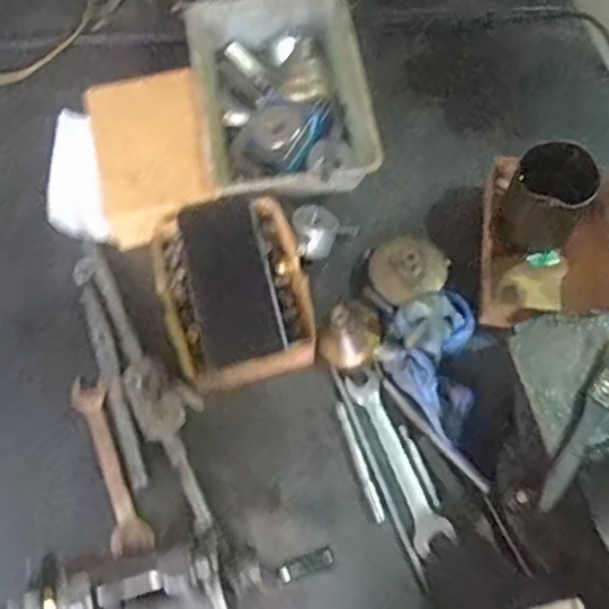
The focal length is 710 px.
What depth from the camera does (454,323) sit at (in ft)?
2.197

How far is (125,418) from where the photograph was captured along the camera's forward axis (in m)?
0.686

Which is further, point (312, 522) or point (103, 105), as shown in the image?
point (103, 105)

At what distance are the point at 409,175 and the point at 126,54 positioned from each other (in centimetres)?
37.9

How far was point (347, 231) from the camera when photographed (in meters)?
0.749

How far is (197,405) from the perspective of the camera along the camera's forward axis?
2.268ft

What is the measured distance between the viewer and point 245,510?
0.659 meters

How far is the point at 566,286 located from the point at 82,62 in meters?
0.620

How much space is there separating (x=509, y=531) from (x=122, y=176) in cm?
51.9

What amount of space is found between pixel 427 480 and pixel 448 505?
29 mm

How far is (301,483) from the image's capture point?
67.0cm

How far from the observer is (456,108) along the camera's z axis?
80.5 centimetres

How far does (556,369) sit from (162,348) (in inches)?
14.34

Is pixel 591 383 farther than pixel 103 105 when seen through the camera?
No

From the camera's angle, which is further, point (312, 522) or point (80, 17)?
point (80, 17)

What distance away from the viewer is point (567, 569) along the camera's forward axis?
616 mm

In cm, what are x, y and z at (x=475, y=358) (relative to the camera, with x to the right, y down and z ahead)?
(17.3, 5.5, 72.1)

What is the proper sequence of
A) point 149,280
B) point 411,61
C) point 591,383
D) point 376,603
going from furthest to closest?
point 411,61, point 149,280, point 376,603, point 591,383

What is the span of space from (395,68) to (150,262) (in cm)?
35.7

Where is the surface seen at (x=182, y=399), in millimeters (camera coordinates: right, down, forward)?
(-117, 91, 691)

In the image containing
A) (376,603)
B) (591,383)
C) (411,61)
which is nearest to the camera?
(591,383)

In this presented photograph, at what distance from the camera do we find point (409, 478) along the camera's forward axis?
0.666 m

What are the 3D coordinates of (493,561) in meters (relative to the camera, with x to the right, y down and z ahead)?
(0.167, 0.227, 0.635)
